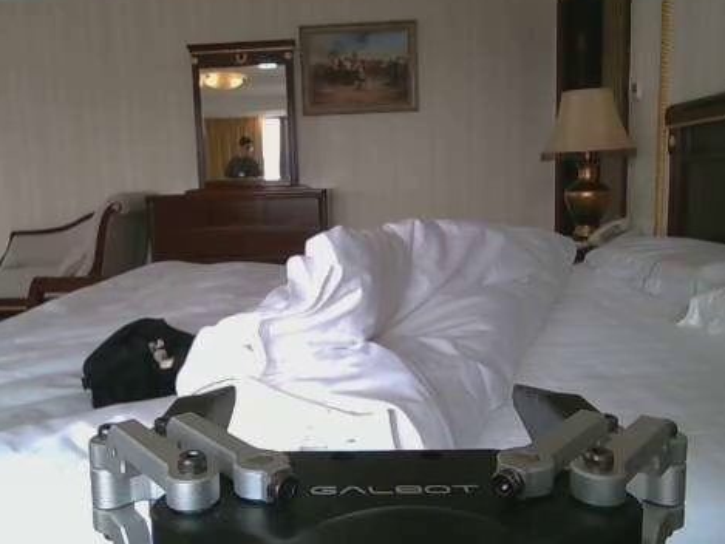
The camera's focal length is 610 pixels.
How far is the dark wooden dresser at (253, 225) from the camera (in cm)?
388.9
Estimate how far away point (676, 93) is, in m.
2.50
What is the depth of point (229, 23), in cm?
415.5
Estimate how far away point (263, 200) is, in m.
3.83
